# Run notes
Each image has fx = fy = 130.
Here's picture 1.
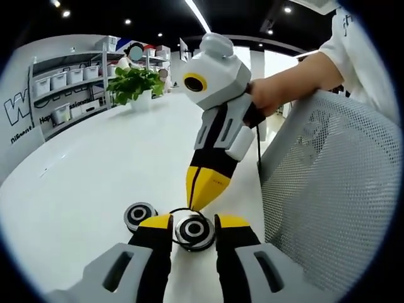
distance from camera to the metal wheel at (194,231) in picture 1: 0.119 m.
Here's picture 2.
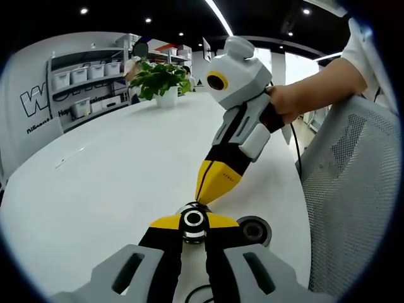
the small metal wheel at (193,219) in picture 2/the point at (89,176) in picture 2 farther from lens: The point at (89,176) in picture 2.
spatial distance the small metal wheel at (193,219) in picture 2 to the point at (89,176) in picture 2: 0.234 m.
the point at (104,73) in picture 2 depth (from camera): 1.485 m.
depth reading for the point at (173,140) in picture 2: 0.329 m.
